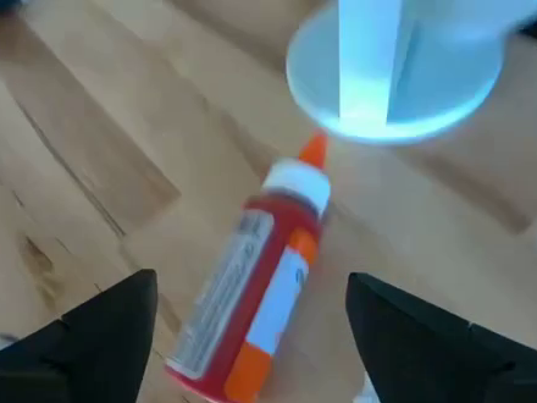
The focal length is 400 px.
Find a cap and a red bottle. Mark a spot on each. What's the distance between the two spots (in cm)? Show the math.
Cap: pixel (298, 177), depth ≈ 16.1 cm
Red bottle: pixel (219, 364), depth ≈ 13.0 cm
Difference across the image ≈ 7.2 cm
Depth difference = 16.1 - 13.0 = 3.1 cm
Distance = sqrt(difference across the image^2 + depth difference^2) = sqrt(7.2^2 + 3.1^2) = 7.8 cm
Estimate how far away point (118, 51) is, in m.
0.284
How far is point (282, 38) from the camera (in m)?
0.244
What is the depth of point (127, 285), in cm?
9.3
